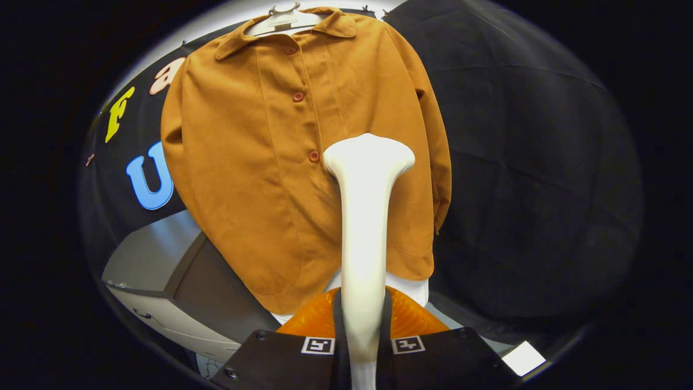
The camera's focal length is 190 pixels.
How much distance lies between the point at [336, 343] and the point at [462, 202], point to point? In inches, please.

As the crow flies, the point at [336, 343] to the point at [462, 202] is 28.8 inches.

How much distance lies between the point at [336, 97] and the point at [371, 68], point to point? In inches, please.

As the crow flies, the point at [336, 97] to the point at [371, 68] is 3.3 inches.

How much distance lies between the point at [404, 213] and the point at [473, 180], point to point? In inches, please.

As the crow flies, the point at [404, 213] to the point at [473, 180] is 17.7 inches.

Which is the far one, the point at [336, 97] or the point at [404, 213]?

Looking at the point at [336, 97] and the point at [404, 213], the one further back is the point at [404, 213].

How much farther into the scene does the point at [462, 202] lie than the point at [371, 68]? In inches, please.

The difference in camera distance, the point at [462, 202] minus the point at [371, 68], is 16.0 inches.

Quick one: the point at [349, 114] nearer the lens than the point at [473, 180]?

yes

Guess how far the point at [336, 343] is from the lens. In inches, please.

The range from the camera to the point at [336, 343] is 2.5 inches.

